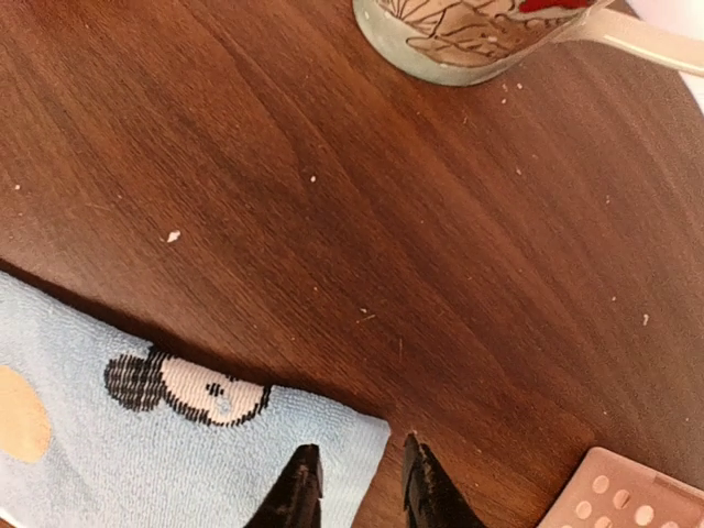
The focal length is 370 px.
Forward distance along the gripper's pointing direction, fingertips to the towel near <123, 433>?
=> The towel near <123, 433>: 0.011 m.
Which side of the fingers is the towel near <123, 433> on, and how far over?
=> Something like 0.087 m left.
